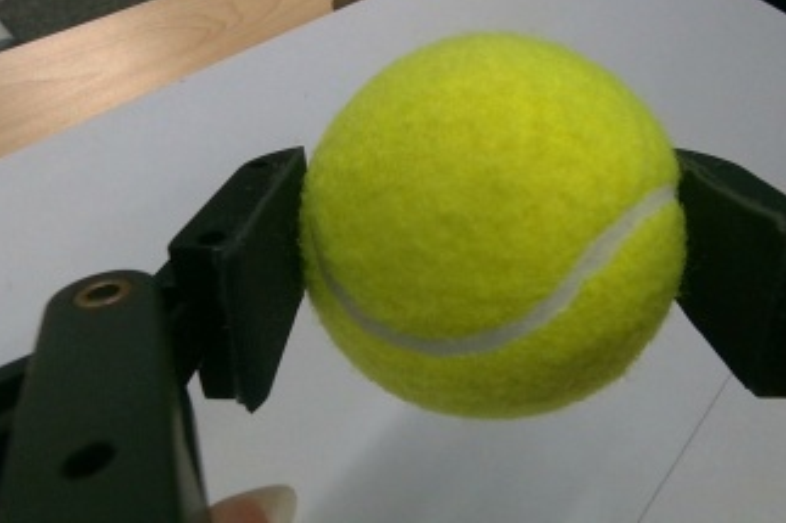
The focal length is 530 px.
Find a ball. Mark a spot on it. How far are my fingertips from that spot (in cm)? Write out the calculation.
Where the fingertips would meet: pixel (473, 208), depth ≈ 10.8 cm
Ball: pixel (495, 225), depth ≈ 6.1 cm
Ahead = object depth - fingertip depth = 6.1 - 10.8 = -4.7 cm
Right of the fingertips ≈ 0.0 cm
Down from the fingertips ≈ 0.4 cm
Distance = sqrt(ahead^2 + right^2 + down^2) = sqrt((-4.7)^2 + 0.0^2 + 0.4^2) = 4.7 cm
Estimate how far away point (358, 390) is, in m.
0.20
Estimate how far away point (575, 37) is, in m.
0.36
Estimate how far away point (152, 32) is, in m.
0.33
